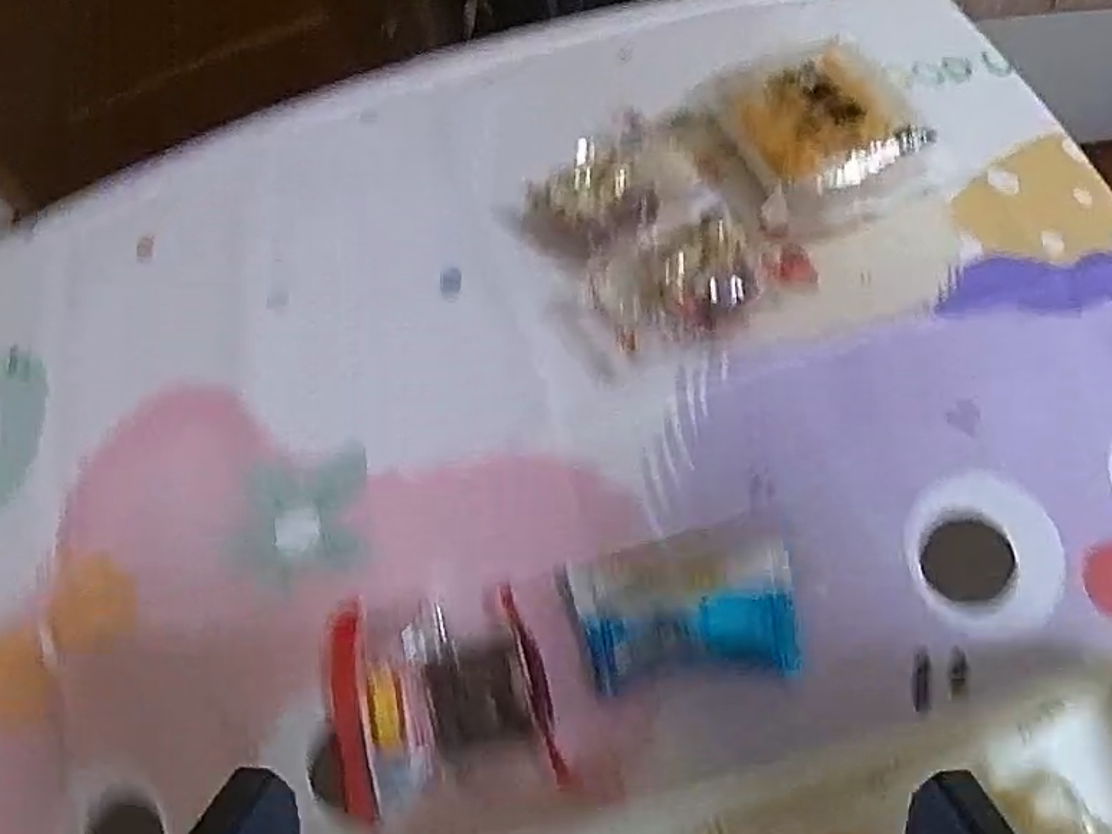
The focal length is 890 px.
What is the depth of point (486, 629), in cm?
33.2
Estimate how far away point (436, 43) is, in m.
1.35
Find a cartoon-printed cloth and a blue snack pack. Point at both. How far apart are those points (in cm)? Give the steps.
Cartoon-printed cloth: at (274, 380), depth ~ 38.8 cm
Blue snack pack: at (705, 594), depth ~ 30.8 cm
Offset in the image plane ~ 20.9 cm
Depth offset = 38.8 - 30.8 = 8.0 cm
Distance = sqrt(offset in the image plane**2 + depth offset**2) = sqrt(20.9**2 + 8.0**2) = 22.4 cm
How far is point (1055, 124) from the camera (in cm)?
39.8
